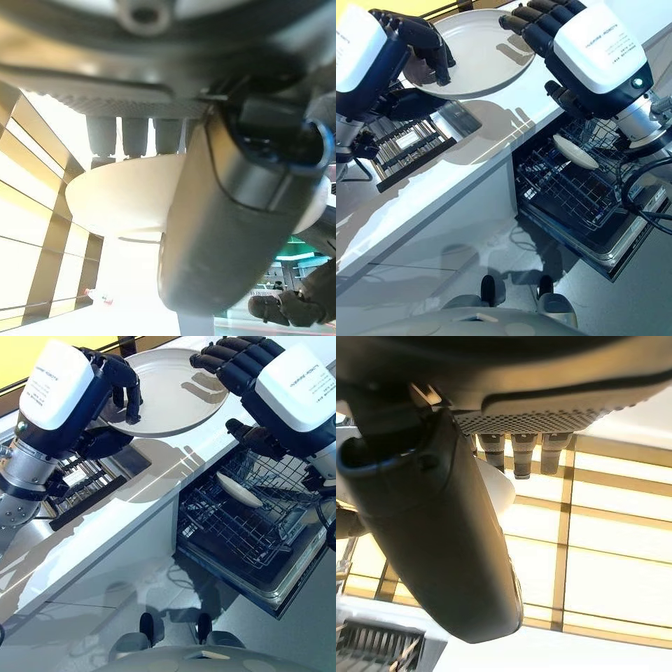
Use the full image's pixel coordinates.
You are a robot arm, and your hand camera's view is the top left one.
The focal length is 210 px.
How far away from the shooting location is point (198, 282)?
7.2 centimetres

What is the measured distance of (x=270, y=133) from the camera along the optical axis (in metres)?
0.057

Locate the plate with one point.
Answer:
(126,203)

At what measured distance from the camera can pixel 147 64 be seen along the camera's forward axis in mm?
53

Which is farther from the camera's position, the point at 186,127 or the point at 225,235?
the point at 186,127

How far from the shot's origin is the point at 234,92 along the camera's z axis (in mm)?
57

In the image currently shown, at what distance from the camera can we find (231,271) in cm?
6.7

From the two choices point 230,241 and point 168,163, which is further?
point 168,163

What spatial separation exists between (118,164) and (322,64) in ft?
0.251

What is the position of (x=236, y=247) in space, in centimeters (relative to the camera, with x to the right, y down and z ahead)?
(2.0, 2.3, 6.1)

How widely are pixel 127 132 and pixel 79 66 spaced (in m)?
0.053

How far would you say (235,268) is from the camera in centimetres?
6.6

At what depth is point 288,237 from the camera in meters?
0.061

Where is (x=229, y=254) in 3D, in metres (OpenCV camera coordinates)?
(0.018, 0.026, 0.063)

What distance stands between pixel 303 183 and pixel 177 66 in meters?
0.041

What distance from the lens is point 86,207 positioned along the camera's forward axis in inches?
4.05
